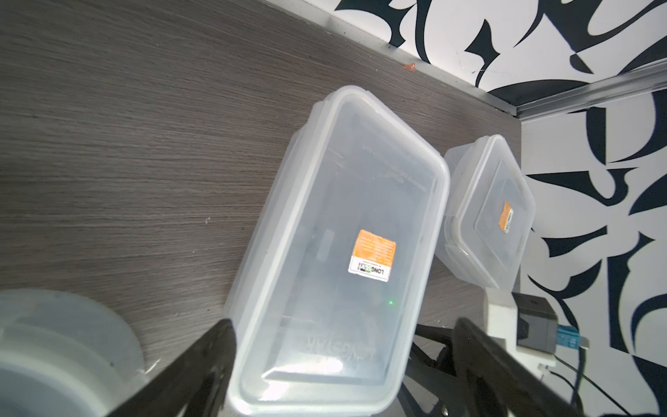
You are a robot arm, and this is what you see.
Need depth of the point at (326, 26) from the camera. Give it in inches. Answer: 11.6in.
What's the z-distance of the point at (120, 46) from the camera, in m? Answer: 0.188m.
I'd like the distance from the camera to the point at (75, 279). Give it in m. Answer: 0.172m.
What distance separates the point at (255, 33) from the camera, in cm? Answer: 24.4cm.
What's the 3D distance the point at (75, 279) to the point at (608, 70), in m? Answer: 0.787m.
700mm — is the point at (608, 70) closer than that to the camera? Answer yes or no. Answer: Yes.
